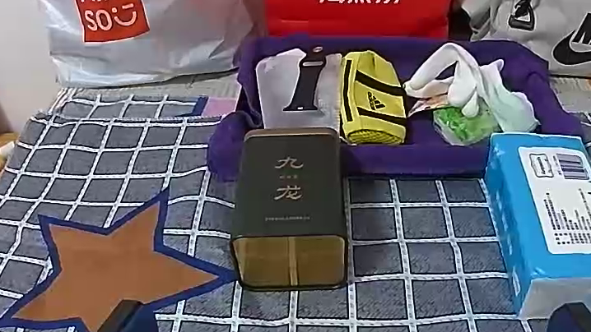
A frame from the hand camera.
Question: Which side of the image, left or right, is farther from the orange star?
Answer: right

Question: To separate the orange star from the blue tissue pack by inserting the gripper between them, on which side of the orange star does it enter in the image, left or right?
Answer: right

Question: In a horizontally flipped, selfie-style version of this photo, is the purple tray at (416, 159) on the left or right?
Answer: left

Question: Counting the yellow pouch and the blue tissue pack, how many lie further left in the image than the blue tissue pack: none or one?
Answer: one

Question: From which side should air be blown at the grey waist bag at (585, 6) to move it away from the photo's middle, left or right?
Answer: left

